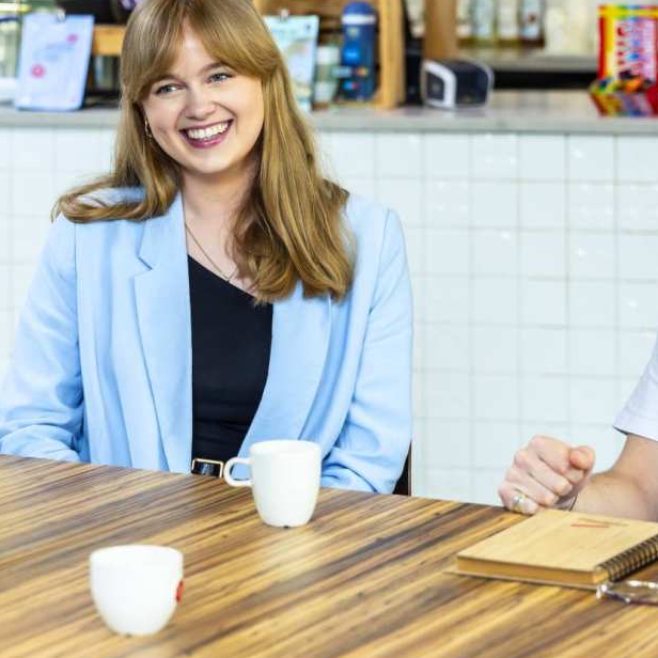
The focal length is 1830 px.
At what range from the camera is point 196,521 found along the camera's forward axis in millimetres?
1908

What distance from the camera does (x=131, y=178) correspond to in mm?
2625

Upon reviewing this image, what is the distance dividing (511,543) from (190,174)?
1007mm

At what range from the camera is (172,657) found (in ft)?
4.81

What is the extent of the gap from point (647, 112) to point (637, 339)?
515 millimetres

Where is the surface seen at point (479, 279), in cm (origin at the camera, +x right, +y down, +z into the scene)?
(33, -11, 398)

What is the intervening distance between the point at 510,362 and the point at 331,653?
8.42 ft

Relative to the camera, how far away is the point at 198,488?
207 cm

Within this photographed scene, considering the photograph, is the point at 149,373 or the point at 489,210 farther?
the point at 489,210

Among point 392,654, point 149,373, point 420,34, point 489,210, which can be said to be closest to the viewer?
point 392,654

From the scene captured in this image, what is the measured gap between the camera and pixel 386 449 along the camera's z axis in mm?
2456

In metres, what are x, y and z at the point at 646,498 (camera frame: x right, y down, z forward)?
(0.40, 0.21, 2.30)

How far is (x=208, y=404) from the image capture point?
2488 millimetres

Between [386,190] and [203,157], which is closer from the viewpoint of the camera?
[203,157]

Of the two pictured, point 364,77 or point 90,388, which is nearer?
point 90,388

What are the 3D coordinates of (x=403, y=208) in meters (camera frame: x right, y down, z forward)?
(0.16, -0.26, 4.01)

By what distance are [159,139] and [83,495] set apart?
2.19 ft

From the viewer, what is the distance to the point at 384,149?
4.00m

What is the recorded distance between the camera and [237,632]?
153 centimetres

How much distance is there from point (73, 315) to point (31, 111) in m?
1.84

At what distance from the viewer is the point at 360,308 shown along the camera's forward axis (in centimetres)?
248

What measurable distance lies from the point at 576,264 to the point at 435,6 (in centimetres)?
112

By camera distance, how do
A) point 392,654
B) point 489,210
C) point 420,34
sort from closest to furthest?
point 392,654
point 489,210
point 420,34
